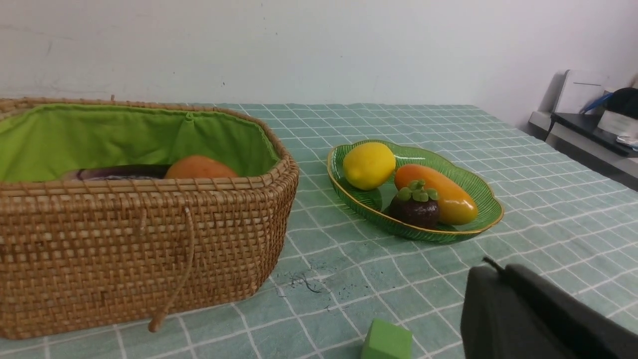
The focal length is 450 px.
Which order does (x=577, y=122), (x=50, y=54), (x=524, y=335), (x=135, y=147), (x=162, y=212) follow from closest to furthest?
(x=524, y=335) → (x=162, y=212) → (x=135, y=147) → (x=50, y=54) → (x=577, y=122)

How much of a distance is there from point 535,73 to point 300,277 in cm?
94.7

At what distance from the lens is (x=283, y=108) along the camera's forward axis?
0.812m

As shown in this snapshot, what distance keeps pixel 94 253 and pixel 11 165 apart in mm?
146

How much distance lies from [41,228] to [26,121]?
0.489 feet

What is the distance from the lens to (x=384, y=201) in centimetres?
59.8

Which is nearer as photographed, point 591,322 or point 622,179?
point 591,322

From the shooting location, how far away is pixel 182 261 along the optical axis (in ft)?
1.153

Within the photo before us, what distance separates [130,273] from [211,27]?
0.481 metres

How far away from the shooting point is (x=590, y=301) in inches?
20.17

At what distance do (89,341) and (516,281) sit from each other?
34.0 cm

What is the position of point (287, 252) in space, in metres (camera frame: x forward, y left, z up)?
(0.472, 0.037, -0.071)

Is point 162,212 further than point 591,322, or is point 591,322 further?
point 162,212

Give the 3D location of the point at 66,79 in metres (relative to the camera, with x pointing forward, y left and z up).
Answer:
(0.661, 0.374, 0.154)

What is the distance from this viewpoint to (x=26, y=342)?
328 millimetres

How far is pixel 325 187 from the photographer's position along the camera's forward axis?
0.601 meters

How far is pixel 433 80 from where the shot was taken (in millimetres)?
976

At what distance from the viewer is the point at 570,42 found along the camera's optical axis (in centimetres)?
112.0

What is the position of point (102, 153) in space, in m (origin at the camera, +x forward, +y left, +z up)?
(0.435, 0.212, 0.030)

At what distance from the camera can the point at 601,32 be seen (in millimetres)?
1157

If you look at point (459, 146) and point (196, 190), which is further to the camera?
point (459, 146)

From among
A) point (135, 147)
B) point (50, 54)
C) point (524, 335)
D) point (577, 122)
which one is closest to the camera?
point (524, 335)

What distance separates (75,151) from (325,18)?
49.5cm
